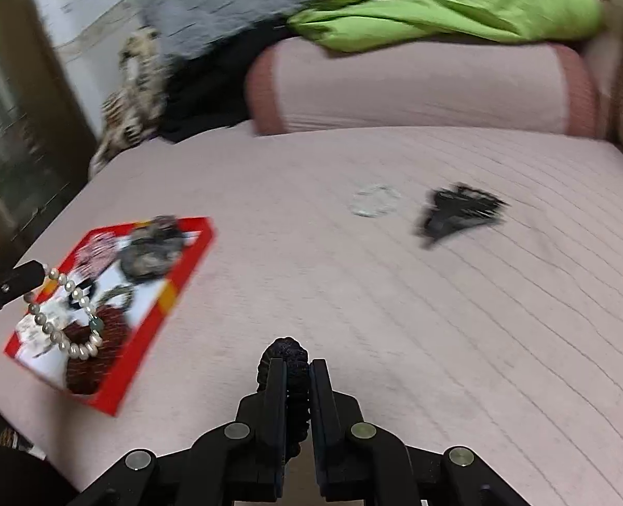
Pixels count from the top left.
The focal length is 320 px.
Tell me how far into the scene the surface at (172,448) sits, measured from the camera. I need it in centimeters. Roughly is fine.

roughly 20 cm

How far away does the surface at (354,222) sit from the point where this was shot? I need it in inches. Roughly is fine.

roughly 15 in

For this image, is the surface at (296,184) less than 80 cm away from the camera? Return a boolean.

true

